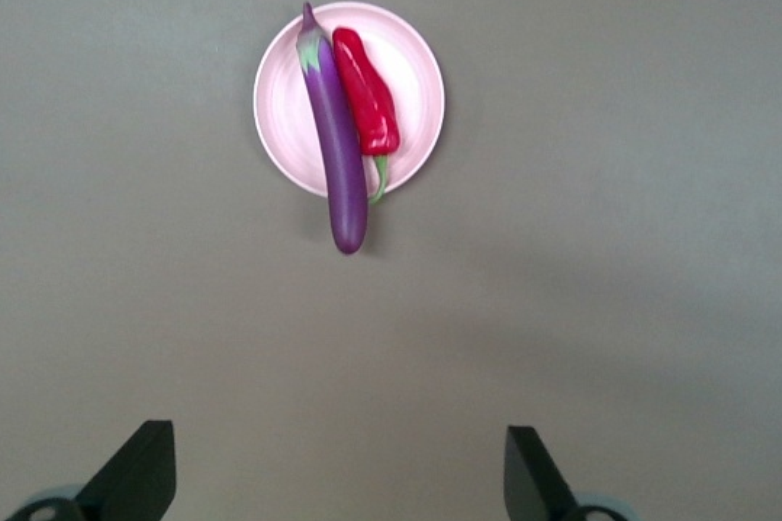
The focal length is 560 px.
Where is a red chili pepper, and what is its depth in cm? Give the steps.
Position in the image: (366, 90)
Edge pixels: (351, 29), (387, 171)
Size in the image = √((387 - 351)² + (171 - 29)²) = 146 px
Physical size ≈ 14.5 cm
Distance from the camera = focal length × physical size / size in the image = 560 × 14.5 / 146 = 55.6 cm
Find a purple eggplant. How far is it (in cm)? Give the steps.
Position in the image: (347, 195)
Edge pixels: (310, 5), (357, 249)
Size in the image = √((357 - 310)² + (249 - 5)²) = 248 px
Physical size ≈ 24.8 cm
Distance from the camera = focal length × physical size / size in the image = 560 × 24.8 / 248 = 56.0 cm
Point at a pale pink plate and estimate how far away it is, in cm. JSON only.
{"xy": [402, 57], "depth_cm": 58.7}
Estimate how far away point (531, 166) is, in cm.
61.5
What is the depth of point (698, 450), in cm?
66.9
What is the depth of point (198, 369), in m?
0.667
